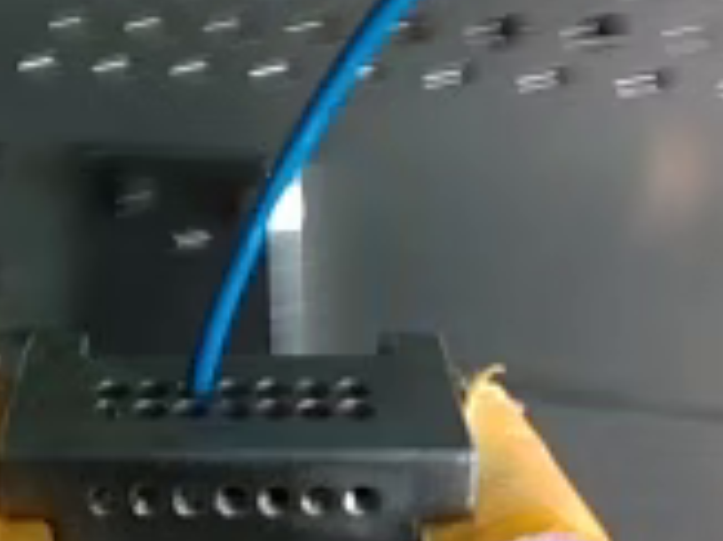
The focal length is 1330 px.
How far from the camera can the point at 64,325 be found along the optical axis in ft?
1.08

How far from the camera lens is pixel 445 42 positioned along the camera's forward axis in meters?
0.29

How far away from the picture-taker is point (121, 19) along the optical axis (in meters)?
0.31

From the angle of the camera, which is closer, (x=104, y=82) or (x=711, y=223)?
(x=711, y=223)

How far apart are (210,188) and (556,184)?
0.254 ft

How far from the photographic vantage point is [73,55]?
31.3cm

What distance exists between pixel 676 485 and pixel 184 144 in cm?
13.3

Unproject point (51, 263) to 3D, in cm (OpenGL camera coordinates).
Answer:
(-7.7, 0.2, -32.6)

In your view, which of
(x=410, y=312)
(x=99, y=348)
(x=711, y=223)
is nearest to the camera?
(x=711, y=223)

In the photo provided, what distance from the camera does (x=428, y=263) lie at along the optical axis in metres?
0.30

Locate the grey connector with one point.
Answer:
[232, 423]

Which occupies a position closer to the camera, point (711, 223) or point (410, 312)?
point (711, 223)

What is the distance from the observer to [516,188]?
11.59 inches

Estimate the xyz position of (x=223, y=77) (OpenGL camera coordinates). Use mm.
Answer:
(-32, 45, -306)

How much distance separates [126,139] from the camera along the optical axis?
314 millimetres

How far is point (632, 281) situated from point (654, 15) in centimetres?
5.6

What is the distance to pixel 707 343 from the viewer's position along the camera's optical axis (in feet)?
0.96

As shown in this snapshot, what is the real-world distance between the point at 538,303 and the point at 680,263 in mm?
30
